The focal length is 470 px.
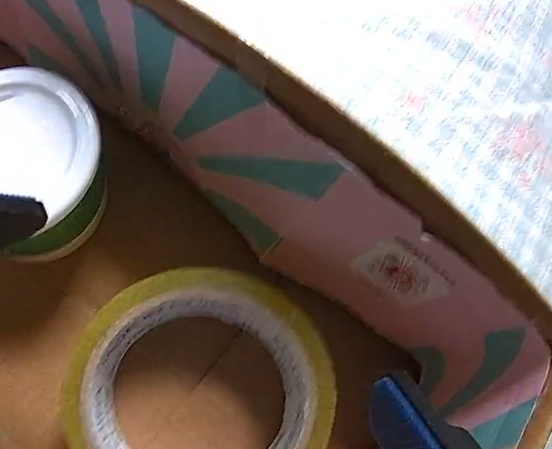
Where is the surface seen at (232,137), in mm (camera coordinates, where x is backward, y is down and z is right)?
(-157, -30, -14)

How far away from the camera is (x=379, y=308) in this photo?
18.6cm

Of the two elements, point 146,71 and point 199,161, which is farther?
point 199,161

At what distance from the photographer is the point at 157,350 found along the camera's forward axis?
18.8 centimetres

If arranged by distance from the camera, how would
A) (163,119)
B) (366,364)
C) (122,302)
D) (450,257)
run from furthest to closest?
(366,364), (163,119), (122,302), (450,257)

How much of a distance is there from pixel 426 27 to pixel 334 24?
70 mm

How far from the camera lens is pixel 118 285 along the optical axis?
7.58 inches

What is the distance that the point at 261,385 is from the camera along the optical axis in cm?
19.4

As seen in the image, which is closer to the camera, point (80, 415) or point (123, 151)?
point (80, 415)

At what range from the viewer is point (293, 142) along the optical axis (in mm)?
137

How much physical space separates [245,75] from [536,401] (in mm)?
133

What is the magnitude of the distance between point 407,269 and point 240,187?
6.9 centimetres

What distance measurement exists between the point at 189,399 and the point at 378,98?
186mm

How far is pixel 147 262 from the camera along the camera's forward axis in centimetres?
19.8

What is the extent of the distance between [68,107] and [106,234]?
0.06 meters

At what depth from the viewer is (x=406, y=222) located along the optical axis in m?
0.13

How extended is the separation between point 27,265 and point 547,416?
0.21m

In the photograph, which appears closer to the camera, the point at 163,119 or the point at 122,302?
the point at 122,302

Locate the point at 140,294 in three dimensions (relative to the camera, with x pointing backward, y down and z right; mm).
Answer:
(-158, 25, -47)

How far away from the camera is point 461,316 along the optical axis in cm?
15.4

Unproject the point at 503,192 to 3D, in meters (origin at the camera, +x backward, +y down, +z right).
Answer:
(-0.259, -0.020, 0.140)

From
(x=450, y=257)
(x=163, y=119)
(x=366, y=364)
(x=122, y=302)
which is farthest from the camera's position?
(x=366, y=364)

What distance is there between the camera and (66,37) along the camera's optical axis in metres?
0.17
